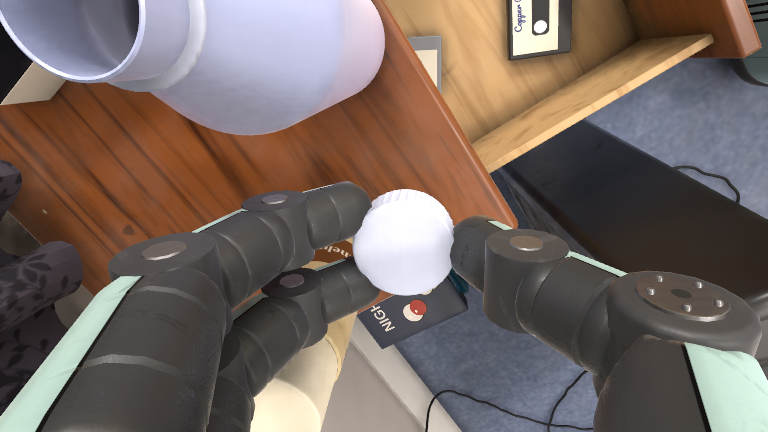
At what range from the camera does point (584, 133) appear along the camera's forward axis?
0.588 m

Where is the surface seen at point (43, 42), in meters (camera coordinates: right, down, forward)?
(-0.073, -0.037, 0.085)

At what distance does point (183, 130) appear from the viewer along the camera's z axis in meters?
0.328

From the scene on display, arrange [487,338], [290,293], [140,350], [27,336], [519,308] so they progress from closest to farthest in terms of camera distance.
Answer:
[140,350] → [519,308] → [290,293] → [27,336] → [487,338]

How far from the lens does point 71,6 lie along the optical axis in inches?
3.72

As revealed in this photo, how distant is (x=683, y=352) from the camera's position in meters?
0.071

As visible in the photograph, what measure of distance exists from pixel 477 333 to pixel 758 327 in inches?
39.74

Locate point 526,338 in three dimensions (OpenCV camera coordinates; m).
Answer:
(0.366, 0.315, 1.022)

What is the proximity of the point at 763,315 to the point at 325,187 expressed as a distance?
263 mm

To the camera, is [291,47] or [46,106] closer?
[291,47]

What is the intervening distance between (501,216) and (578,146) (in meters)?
0.306

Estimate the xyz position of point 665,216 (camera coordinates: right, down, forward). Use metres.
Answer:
(0.236, 0.000, 0.333)

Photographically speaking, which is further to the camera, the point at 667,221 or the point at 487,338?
the point at 487,338

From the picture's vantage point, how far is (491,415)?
44.37 inches

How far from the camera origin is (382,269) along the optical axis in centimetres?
14.8

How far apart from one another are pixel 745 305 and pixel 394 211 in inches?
3.67

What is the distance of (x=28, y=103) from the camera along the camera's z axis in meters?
0.332

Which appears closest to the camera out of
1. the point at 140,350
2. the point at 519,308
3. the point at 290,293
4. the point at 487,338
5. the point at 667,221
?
the point at 140,350

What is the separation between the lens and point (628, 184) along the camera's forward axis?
0.405 m

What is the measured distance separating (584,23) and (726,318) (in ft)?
1.400

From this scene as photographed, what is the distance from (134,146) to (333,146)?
0.172m

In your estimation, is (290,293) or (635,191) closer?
(290,293)

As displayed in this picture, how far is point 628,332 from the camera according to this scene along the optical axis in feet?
0.274
